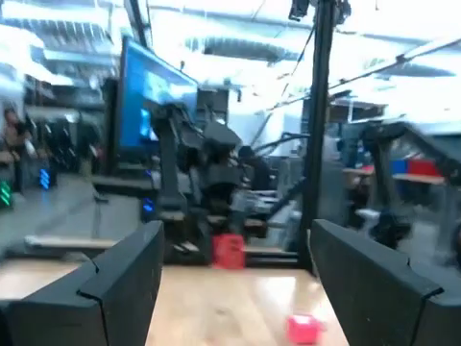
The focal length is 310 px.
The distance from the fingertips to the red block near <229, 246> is 30.9 cm.
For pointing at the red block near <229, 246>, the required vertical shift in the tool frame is down.
